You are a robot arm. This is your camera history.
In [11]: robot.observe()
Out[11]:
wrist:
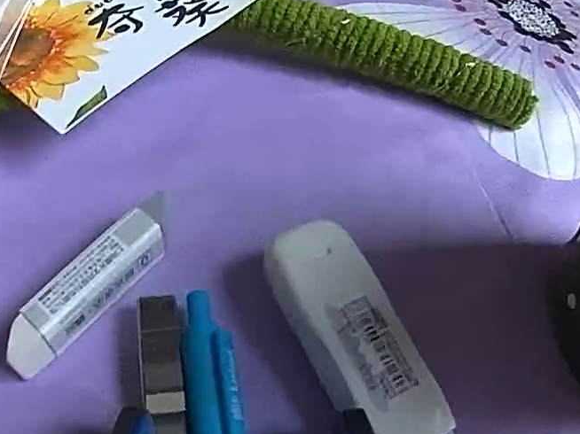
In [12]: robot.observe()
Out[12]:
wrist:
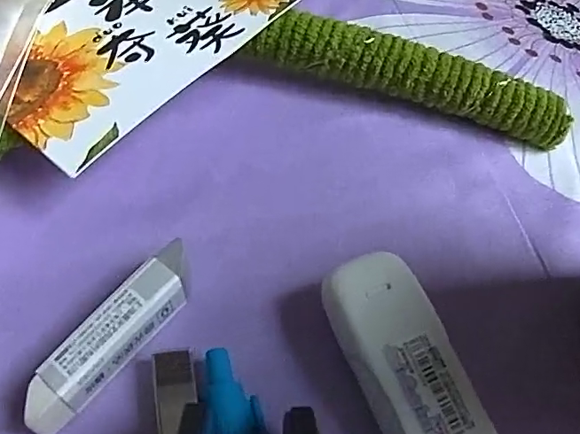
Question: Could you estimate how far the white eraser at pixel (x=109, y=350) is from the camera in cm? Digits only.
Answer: 13.2

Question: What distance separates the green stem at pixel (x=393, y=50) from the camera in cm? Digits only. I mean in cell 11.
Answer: 18.5

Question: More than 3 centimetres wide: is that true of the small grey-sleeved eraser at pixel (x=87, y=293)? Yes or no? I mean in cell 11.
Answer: no

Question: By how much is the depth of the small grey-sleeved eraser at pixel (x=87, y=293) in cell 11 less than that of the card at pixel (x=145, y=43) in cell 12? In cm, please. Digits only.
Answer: 3.4

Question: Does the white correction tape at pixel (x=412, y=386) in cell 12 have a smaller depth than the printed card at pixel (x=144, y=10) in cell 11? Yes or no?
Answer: yes

